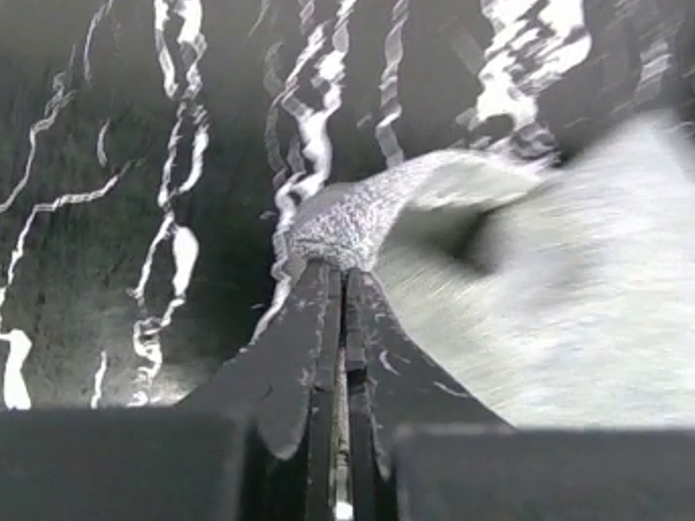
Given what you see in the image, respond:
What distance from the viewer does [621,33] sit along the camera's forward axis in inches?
16.46

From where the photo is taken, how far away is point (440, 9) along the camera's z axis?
0.376m

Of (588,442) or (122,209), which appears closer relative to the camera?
(588,442)

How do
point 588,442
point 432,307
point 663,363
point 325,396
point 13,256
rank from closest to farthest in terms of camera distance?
point 588,442, point 325,396, point 13,256, point 432,307, point 663,363

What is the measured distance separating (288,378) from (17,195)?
0.244 m

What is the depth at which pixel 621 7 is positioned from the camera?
0.419 metres

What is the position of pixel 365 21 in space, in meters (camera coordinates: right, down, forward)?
(0.008, -0.112, 0.360)

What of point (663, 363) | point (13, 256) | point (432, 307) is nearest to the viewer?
point (13, 256)

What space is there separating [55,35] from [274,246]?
12.3 cm

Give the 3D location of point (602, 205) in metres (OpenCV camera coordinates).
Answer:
(0.129, -0.028, 0.395)

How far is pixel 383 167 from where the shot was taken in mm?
362

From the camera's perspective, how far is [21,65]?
30.5 centimetres

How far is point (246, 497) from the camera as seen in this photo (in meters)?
0.043

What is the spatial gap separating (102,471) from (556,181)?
14.90 inches

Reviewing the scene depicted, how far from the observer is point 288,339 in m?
0.106

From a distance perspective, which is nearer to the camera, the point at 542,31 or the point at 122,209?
the point at 122,209

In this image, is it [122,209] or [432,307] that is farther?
[432,307]

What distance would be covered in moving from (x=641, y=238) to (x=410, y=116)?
0.135m

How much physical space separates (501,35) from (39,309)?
249mm

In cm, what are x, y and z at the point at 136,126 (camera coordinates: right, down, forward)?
(-8.6, -5.5, 32.1)

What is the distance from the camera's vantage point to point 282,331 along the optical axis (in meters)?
0.109

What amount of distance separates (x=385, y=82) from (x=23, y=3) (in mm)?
158

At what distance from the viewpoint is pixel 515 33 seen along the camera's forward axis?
0.392 metres
